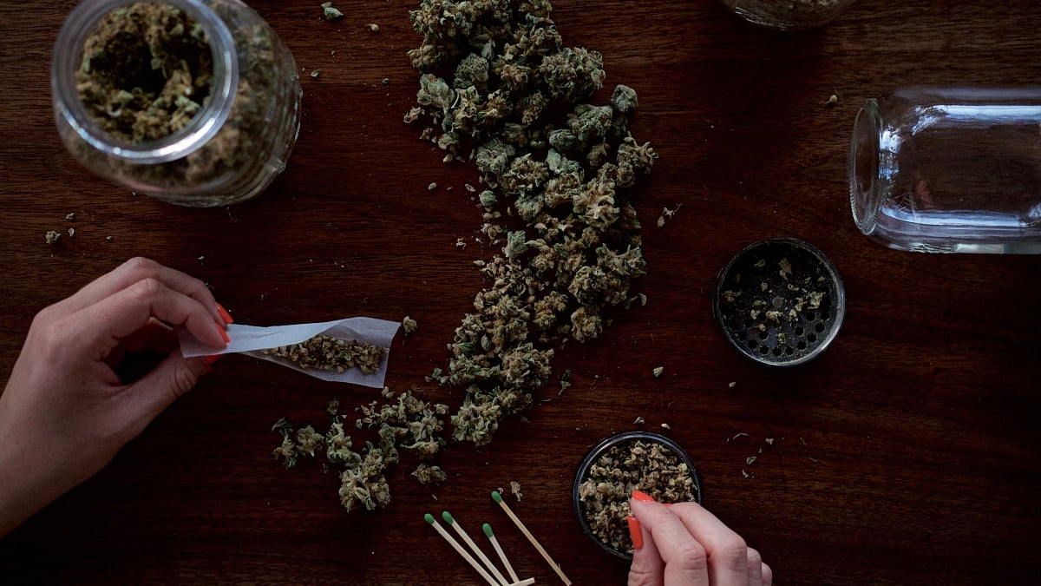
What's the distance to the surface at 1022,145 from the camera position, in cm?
37.0 cm.

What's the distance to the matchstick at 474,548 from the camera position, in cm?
39.0 cm.

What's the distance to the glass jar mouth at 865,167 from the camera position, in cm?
38.8 cm.

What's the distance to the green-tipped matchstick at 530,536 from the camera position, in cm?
39.2 cm.

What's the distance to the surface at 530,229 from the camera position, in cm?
39.3 cm.

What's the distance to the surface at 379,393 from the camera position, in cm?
39.5 cm.

